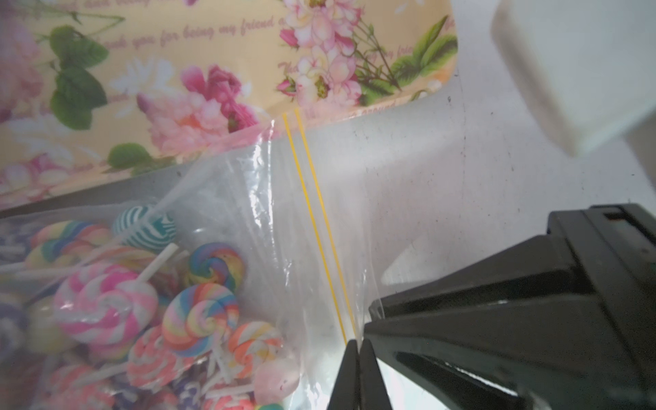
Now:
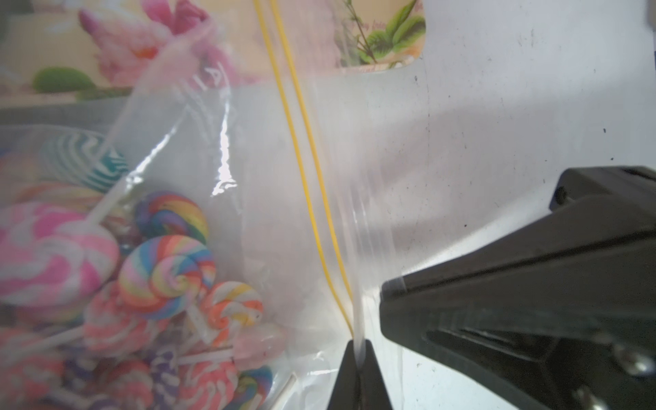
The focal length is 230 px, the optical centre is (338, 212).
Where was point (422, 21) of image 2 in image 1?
[454, 39]
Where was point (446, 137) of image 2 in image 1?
[487, 161]
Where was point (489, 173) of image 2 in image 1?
[545, 197]
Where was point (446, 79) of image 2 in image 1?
[488, 94]
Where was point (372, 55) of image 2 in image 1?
[397, 84]
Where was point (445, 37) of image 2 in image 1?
[487, 46]
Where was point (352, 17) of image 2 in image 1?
[374, 48]
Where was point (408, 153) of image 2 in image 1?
[438, 183]
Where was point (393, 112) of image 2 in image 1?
[420, 141]
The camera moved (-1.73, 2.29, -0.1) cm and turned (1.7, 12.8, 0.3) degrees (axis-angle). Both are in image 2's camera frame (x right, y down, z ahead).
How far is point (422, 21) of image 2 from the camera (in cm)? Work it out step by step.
Match in image 1: (454, 39)
Lens distortion: small, but non-square pixels can throw off triangulation
Depth by eye ~ 12.9 cm
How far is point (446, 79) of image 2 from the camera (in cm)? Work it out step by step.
Match in image 1: (488, 94)
Lens distortion: small, but non-square pixels can throw off triangulation
Depth by eye ~ 15.9 cm
